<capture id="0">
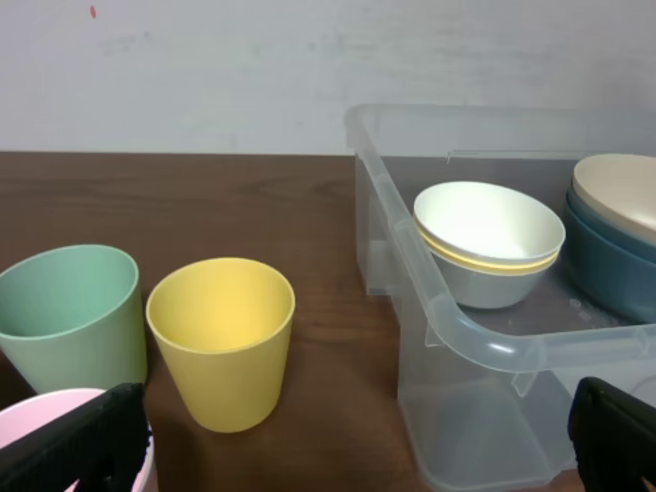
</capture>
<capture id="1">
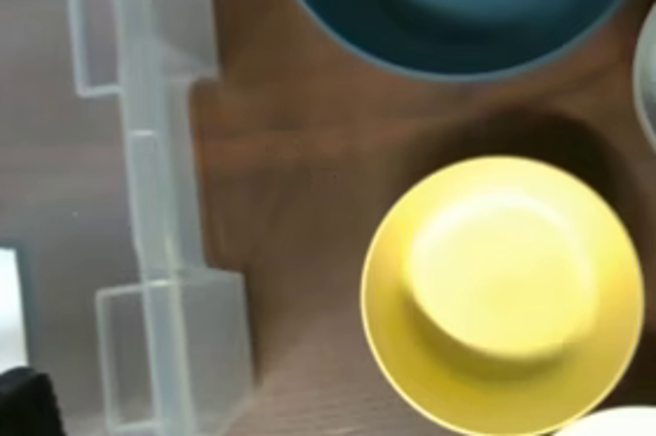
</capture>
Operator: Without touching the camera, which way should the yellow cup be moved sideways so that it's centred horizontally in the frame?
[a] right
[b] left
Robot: b
